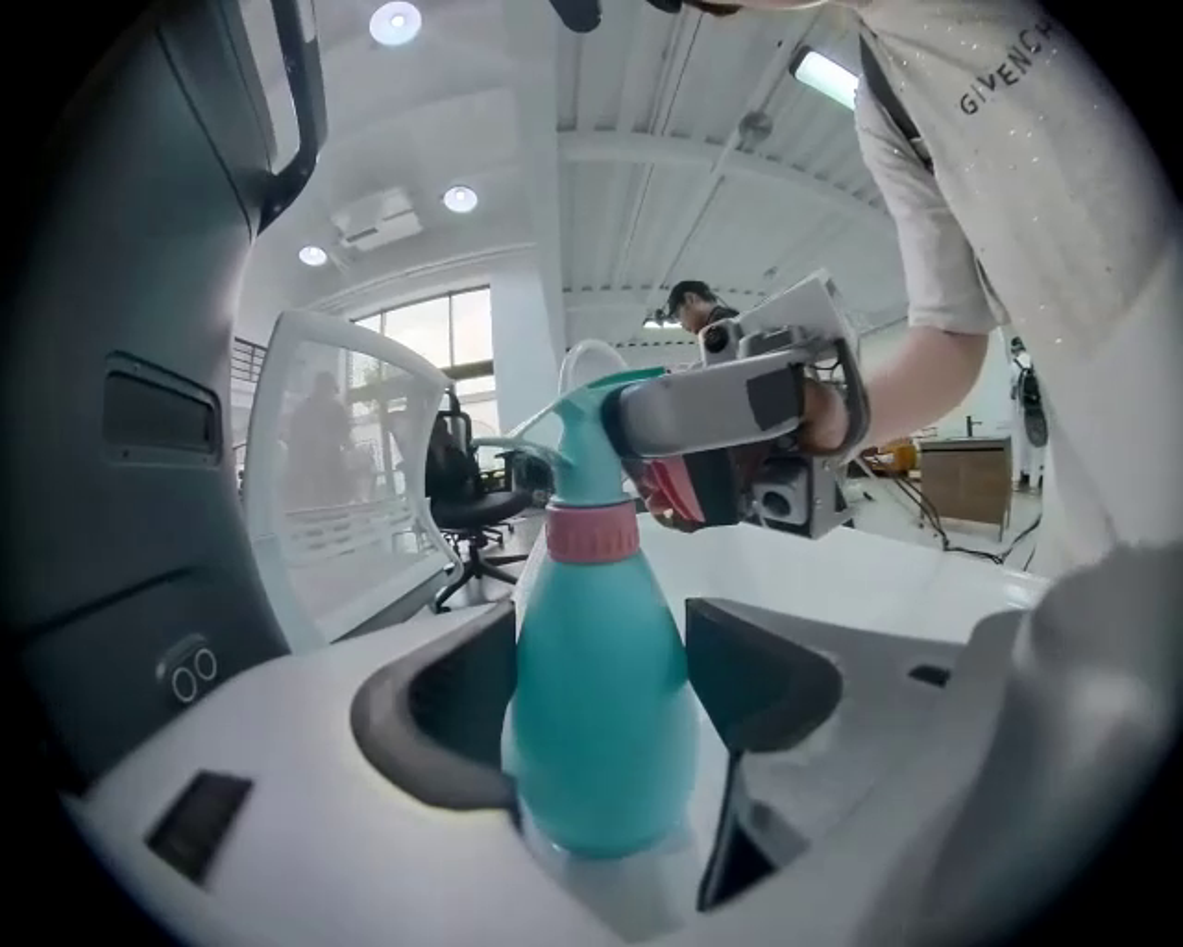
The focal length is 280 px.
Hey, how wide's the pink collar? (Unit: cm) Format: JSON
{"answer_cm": 2.0}
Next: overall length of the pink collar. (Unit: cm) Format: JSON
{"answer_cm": 3.4}
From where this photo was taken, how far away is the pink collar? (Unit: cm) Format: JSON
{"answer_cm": 9.9}
